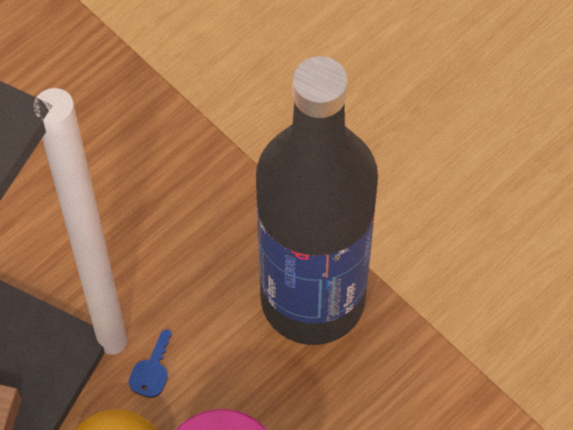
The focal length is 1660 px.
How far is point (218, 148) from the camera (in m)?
1.252
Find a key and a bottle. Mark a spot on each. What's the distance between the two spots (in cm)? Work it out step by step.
Key: pixel (151, 370), depth ≈ 116.8 cm
Bottle: pixel (315, 213), depth ≈ 100.5 cm
Difference across the image ≈ 15.7 cm
Depth difference = 116.8 - 100.5 = 16.3 cm
Straight-line distance = √(difference across the image² + depth difference²) = √(15.7² + 16.3²) = 22.6 cm
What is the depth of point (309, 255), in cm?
104.7
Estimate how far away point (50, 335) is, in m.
1.171
